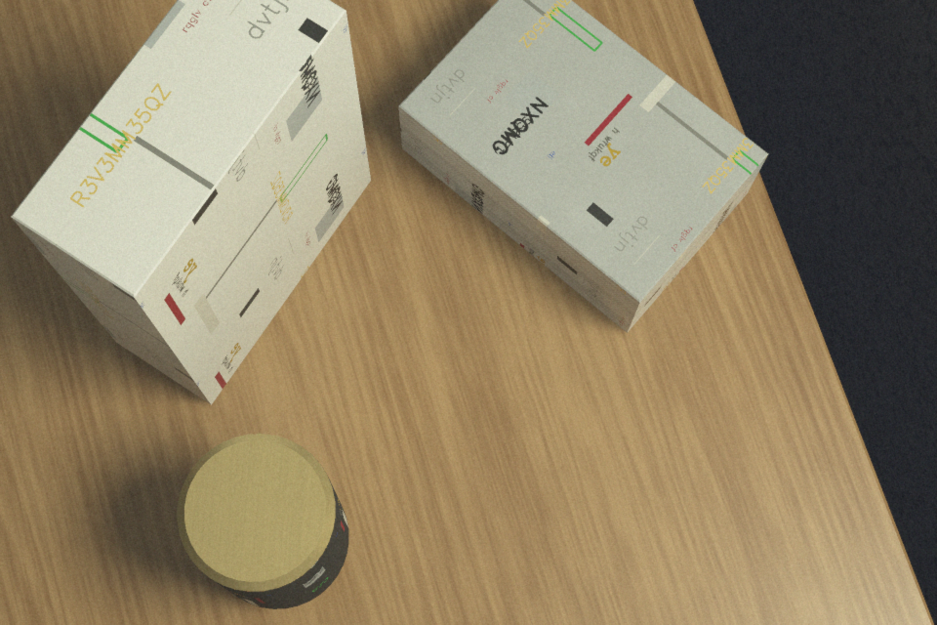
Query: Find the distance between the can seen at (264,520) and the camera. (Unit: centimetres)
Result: Roughly 74.0 centimeters from the viewpoint.
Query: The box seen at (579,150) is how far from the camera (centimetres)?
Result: It's about 83.7 centimeters away.
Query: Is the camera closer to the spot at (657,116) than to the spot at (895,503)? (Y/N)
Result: Y.
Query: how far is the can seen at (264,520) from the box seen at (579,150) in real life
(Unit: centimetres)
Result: Just about 25.7 centimeters.
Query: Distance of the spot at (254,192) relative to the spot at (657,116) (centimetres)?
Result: I get 23.7 centimeters.
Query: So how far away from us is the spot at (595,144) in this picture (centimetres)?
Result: Looks like 83.8 centimeters.
